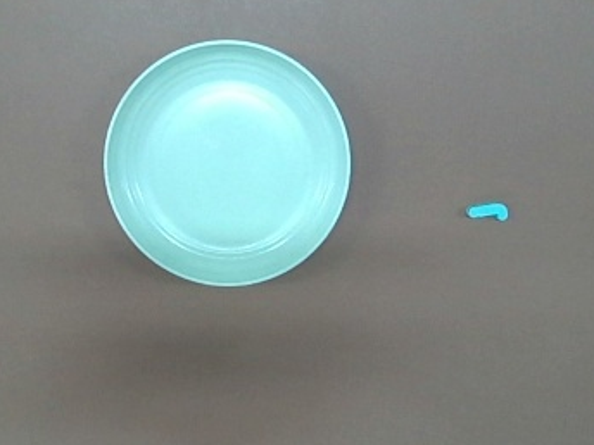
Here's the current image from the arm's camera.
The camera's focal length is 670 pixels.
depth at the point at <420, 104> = 56.3cm
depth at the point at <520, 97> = 56.8cm
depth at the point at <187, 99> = 53.9cm
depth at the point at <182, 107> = 54.0cm
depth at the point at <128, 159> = 53.5cm
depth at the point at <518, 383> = 61.5cm
